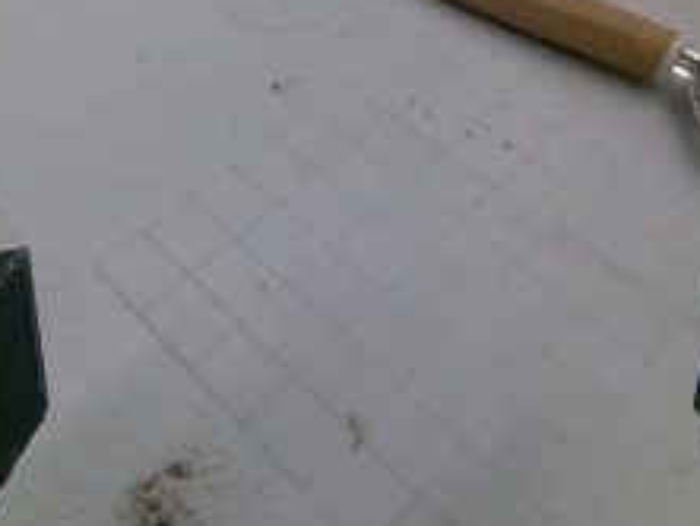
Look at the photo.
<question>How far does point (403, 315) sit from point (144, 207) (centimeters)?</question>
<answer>9.4 centimeters</answer>
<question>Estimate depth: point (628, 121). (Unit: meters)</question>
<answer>0.263 meters</answer>
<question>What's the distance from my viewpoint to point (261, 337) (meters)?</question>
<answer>0.207 meters</answer>
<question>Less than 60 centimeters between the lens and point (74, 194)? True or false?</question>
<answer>true</answer>
